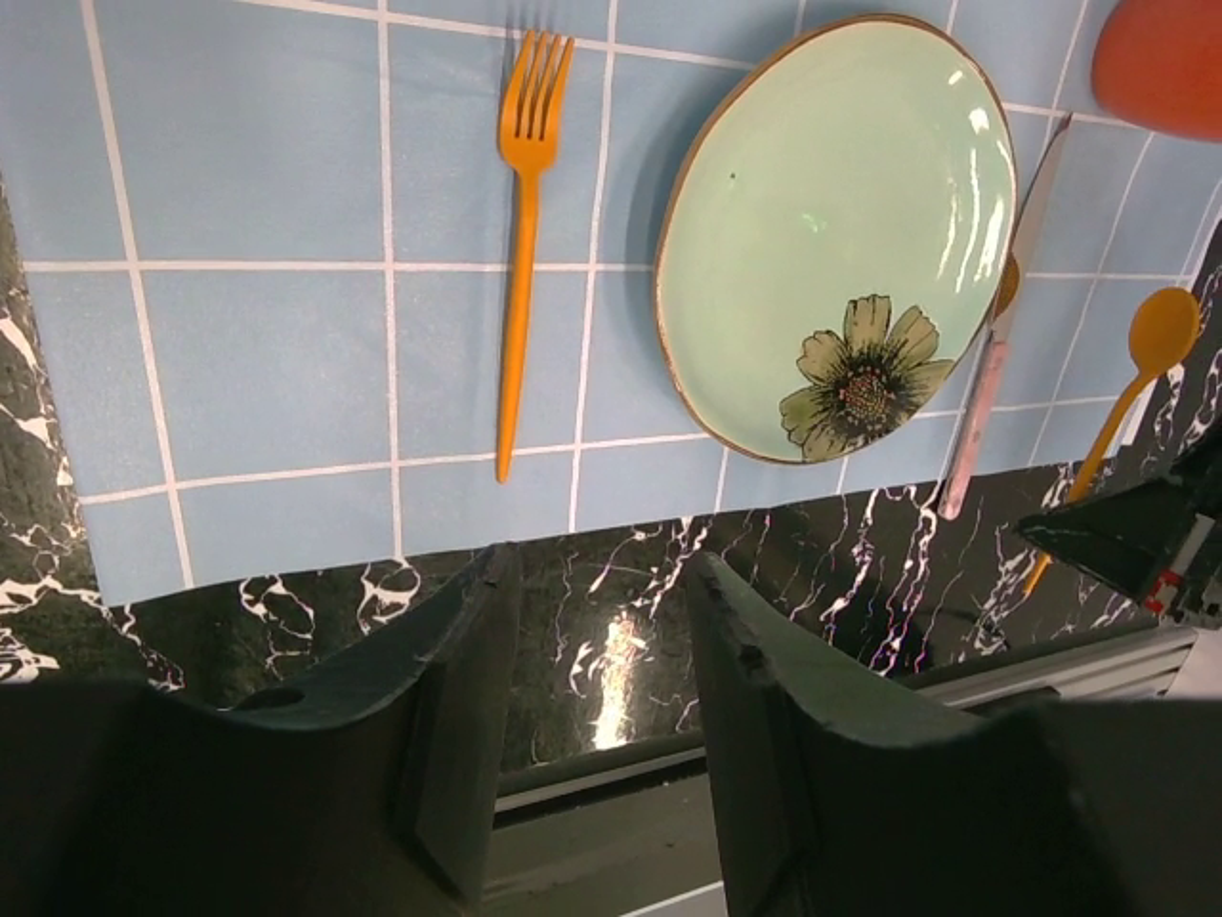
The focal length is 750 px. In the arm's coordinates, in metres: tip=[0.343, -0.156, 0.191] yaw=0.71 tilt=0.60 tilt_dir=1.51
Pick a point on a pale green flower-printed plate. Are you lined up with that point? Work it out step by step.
Pale green flower-printed plate: pixel (833, 249)
Spot straight below the gripper: (416, 335)
Gap right in the picture: about 0.194 m
Gap up in the picture: about 0.023 m
Picture right, in the arm's axes = (cos(yaw), sin(yaw)) = (cos(0.71), sin(0.71)) = (0.758, 0.652)
Picture up, in the arm's axes = (-sin(yaw), cos(yaw)) = (-0.652, 0.758)
Move = gap right * picture right + gap up * picture up = 0.194 * (0.758, 0.652) + 0.023 * (-0.652, 0.758) = (0.132, 0.144) m
Target = tip + move = (0.343, -0.156) + (0.132, 0.144) = (0.475, -0.012) m
Length of the move = sqrt(0.132^2 + 0.144^2) = 0.195 m
Lined up (within 0.02 m)? 0.195 >= 0.02, so no
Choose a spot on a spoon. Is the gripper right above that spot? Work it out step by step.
Spoon: pixel (1165, 329)
Spot straight below the gripper: (416, 335)
Gap right in the picture: about 0.370 m
Gap up in the picture: about -0.017 m
Picture right, in the arm's axes = (cos(yaw), sin(yaw)) = (cos(0.71), sin(0.71)) = (0.758, 0.652)
Picture up, in the arm's axes = (-sin(yaw), cos(yaw)) = (-0.652, 0.758)
Move = gap right * picture right + gap up * picture up = 0.370 * (0.758, 0.652) + (-0.017) * (-0.652, 0.758) = (0.292, 0.228) m
Target = tip + move = (0.343, -0.156) + (0.292, 0.228) = (0.635, 0.072) m
Length of the move = sqrt(0.292^2 + 0.228^2) = 0.370 m
Lined up (within 0.02 m)? 0.370 >= 0.02, so no
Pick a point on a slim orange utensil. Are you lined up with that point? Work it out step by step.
Slim orange utensil: pixel (527, 132)
Spot straight below the gripper: (416, 335)
Gap right in the picture: about 0.047 m
Gap up in the picture: about 0.073 m
Picture right, in the arm's axes = (cos(yaw), sin(yaw)) = (cos(0.71), sin(0.71)) = (0.758, 0.652)
Picture up, in the arm's axes = (-sin(yaw), cos(yaw)) = (-0.652, 0.758)
Move = gap right * picture right + gap up * picture up = 0.047 * (0.758, 0.652) + 0.073 * (-0.652, 0.758) = (-0.012, 0.086) m
Target = tip + move = (0.343, -0.156) + (-0.012, 0.086) = (0.331, -0.070) m
Length of the move = sqrt((-0.012)^2 + 0.086^2) = 0.087 m
Lined up (within 0.02 m)? 0.087 >= 0.02, so no
